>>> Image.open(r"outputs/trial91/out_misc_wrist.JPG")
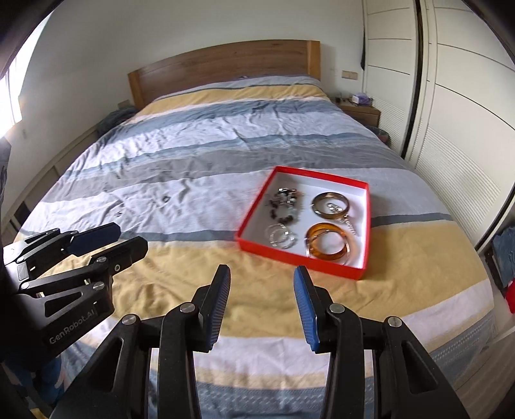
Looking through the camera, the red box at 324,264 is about 27.0 cm away.
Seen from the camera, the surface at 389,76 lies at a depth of 104.8 cm.
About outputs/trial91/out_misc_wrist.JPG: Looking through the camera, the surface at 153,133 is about 87.1 cm away.
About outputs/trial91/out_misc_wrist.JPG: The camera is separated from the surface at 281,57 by 131.8 cm.
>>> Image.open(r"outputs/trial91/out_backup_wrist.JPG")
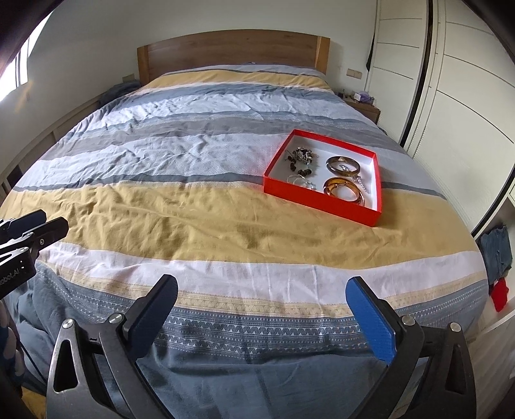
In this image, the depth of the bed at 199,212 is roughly 29.8 cm.
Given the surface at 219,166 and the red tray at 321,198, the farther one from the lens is the surface at 219,166.
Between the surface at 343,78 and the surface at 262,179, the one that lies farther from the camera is the surface at 343,78.
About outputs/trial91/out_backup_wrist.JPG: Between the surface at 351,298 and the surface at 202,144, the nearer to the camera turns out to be the surface at 351,298.
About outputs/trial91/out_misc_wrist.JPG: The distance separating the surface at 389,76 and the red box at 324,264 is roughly 174.5 cm.
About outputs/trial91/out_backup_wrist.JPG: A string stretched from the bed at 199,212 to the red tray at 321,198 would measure 19.3 cm.
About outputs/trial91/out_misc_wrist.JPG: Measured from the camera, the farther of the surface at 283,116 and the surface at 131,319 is the surface at 283,116.
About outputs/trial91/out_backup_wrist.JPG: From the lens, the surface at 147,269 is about 22.0 cm away.
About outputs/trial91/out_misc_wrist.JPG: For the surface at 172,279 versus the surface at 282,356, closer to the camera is the surface at 282,356.
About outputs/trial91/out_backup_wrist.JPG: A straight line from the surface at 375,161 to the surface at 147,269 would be 47.2 cm long.
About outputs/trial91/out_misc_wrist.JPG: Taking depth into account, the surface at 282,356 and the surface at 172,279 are 20.6 cm apart.
